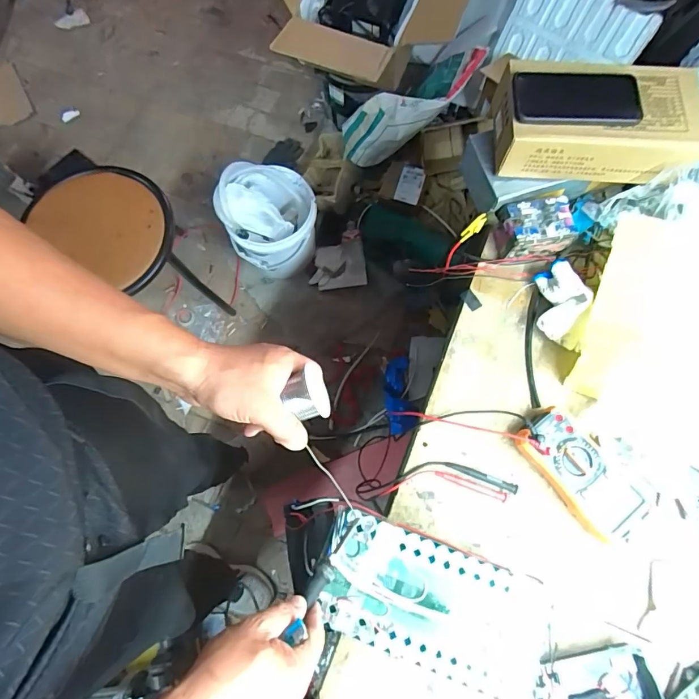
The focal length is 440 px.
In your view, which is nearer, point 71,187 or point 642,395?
point 642,395

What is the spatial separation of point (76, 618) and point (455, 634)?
1.269ft

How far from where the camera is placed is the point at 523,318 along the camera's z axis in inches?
25.97

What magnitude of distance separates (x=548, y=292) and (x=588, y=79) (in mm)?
284

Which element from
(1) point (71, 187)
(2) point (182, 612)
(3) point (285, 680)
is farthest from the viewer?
(1) point (71, 187)

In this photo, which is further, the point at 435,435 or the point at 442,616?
the point at 435,435

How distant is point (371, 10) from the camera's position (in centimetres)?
116.5

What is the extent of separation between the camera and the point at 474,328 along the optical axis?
0.658 m

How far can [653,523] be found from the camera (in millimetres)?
578

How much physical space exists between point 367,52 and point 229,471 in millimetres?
1136

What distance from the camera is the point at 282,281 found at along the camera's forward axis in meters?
1.458

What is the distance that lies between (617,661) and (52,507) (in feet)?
2.066

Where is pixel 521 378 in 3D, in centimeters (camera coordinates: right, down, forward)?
(25.2, 4.3, 63.7)

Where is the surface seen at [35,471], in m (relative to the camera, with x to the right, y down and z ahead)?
(-0.192, 0.074, 0.267)

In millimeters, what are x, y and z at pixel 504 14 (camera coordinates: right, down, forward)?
(459, -989, 1286)

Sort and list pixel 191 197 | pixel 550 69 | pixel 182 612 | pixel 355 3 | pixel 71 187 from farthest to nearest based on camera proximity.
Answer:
1. pixel 191 197
2. pixel 355 3
3. pixel 71 187
4. pixel 182 612
5. pixel 550 69

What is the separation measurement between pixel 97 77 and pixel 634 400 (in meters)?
2.109

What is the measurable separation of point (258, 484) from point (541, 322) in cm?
99.6

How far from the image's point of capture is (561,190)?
650mm

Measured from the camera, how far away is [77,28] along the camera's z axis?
5.767ft

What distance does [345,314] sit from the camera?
1.404 metres

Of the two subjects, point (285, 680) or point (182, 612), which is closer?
point (285, 680)

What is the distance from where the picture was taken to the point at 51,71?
5.666 feet
